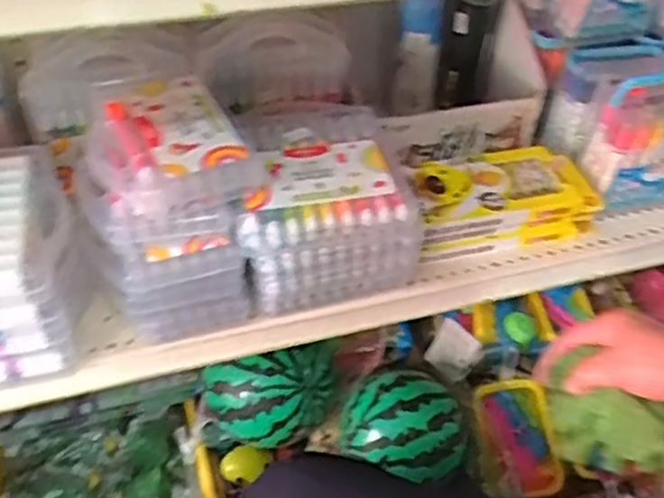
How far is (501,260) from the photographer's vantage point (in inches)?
26.98

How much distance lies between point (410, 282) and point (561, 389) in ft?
0.574

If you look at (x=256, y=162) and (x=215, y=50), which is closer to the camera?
(x=256, y=162)

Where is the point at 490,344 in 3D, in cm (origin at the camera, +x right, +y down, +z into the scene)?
(21.5, 12.9, 95.6)

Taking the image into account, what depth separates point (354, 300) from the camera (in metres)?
0.634

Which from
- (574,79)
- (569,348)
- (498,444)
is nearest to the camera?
(569,348)

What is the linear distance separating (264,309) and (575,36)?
16.84 inches

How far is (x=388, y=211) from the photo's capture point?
566mm

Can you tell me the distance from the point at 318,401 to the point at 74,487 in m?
0.329

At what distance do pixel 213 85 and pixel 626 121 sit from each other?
0.389 meters

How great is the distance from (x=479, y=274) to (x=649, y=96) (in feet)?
0.753

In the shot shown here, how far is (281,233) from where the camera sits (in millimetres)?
551

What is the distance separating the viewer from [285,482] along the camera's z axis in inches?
23.90

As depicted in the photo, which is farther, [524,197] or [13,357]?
[524,197]

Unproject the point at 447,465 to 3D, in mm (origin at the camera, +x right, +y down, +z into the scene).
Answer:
(134, 251, 816)

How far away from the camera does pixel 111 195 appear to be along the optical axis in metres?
0.545

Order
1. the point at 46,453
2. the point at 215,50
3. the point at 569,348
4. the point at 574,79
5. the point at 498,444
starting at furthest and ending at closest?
the point at 46,453 → the point at 498,444 → the point at 574,79 → the point at 215,50 → the point at 569,348

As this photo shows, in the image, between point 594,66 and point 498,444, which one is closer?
point 594,66

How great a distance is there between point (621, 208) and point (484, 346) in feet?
1.014

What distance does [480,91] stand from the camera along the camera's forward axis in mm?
839

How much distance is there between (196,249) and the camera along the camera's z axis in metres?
0.558

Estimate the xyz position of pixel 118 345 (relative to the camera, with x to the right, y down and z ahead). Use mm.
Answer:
(-185, 83, 611)

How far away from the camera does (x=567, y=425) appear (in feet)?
1.800
